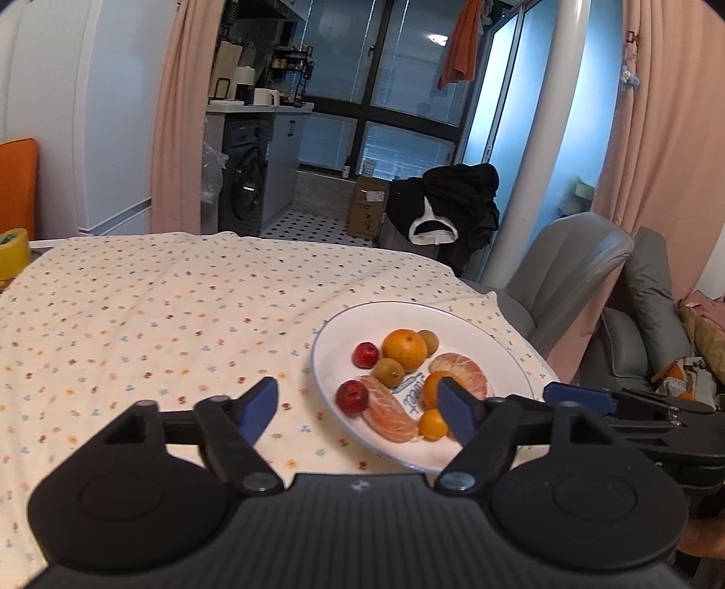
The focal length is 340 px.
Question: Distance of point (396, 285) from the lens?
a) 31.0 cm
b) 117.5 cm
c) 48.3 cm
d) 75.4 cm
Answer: c

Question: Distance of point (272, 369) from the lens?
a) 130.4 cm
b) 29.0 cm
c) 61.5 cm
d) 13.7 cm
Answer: b

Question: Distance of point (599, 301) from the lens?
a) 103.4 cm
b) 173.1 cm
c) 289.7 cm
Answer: a

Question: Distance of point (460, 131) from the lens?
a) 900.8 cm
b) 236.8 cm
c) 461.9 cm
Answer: b

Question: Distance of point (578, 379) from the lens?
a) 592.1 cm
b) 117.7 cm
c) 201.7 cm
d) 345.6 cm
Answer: b

